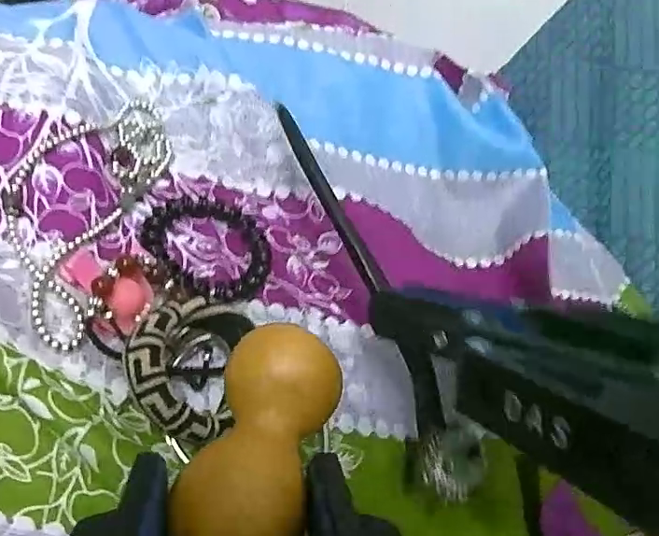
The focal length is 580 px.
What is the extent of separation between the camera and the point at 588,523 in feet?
0.689

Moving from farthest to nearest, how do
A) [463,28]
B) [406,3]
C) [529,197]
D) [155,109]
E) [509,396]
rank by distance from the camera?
[406,3]
[463,28]
[529,197]
[155,109]
[509,396]

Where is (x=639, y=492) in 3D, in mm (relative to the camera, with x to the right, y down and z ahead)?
(63, 42, 95)

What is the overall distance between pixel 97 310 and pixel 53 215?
0.145 ft

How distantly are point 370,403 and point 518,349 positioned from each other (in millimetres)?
94

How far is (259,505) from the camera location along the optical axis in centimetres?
9.7

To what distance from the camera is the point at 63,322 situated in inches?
6.75

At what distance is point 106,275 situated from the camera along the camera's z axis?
0.175m

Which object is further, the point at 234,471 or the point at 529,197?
the point at 529,197

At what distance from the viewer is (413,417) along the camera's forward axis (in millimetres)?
231

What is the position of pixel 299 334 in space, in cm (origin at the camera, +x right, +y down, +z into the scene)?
(-0.7, 1.5, 12.8)

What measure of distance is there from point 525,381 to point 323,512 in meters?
0.053

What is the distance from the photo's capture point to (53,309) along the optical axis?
0.173m

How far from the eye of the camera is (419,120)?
333 mm

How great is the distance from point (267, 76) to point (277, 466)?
0.781 feet

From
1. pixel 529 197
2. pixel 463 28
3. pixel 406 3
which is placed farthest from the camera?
pixel 406 3

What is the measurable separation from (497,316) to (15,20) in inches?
10.07

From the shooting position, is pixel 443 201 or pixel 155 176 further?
pixel 443 201

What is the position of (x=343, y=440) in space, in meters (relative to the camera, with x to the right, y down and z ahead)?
(0.006, 0.064, 0.208)

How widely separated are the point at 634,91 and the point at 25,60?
384 mm

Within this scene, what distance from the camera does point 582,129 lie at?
0.393 m

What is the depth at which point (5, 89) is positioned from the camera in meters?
0.205

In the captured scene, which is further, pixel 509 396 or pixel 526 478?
pixel 526 478
